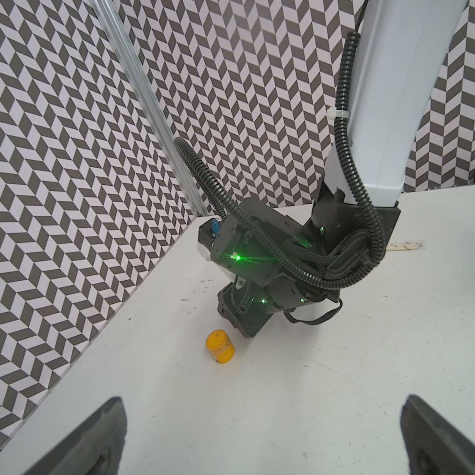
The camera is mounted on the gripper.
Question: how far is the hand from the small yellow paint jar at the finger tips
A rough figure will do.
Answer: 31 centimeters

